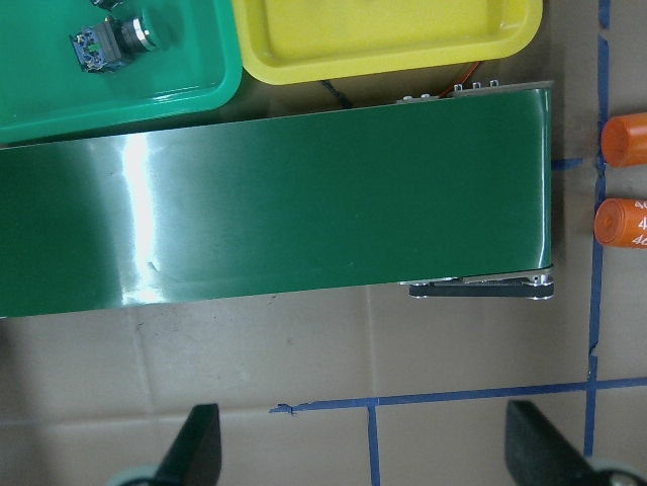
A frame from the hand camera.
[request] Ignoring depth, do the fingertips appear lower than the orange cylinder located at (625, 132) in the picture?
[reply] Yes.
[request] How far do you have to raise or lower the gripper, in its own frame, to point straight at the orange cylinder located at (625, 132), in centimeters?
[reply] Move the gripper 13.3 centimetres up.
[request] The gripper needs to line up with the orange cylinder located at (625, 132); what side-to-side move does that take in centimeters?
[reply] Probably 25.4 centimetres to the right.
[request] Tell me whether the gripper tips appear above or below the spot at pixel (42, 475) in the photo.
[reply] The gripper tips appear above the spot at pixel (42, 475) in the photo.
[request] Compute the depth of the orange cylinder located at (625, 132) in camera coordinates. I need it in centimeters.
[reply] 41.4 centimetres from the camera.
